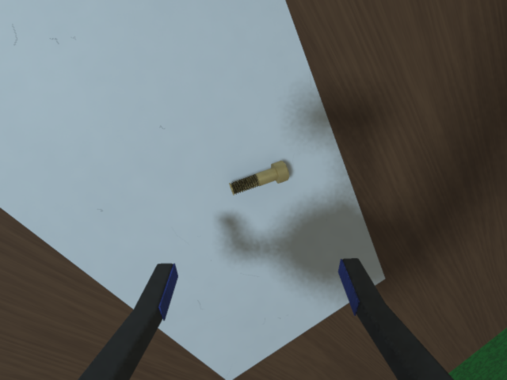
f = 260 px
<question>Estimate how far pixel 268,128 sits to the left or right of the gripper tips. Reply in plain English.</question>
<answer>Looks like 0.4 inches right.</answer>
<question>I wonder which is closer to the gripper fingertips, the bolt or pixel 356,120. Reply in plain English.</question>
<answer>The bolt is nearest.</answer>
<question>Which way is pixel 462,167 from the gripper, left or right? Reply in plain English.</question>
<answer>Right, I think.</answer>
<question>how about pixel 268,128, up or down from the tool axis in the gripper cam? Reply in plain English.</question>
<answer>Up, toward pixel 268,128.</answer>
